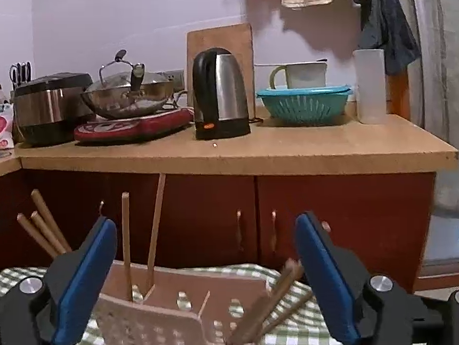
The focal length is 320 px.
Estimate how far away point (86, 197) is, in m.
0.798
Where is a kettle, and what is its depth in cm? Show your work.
Location: (220, 99)
Edge pixels: (193, 95), (245, 90)
Apparent size = √((245 - 193)² + (95 - 90)²) = 52 px
Real size ≈ 13.8 cm
Depth = focal length × real size / apparent size = 320 × 13.8 / 52 = 84.9 cm
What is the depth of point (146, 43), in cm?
127.3
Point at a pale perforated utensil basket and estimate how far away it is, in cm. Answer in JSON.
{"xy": [166, 338], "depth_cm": 25.6}
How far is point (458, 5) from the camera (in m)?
0.981
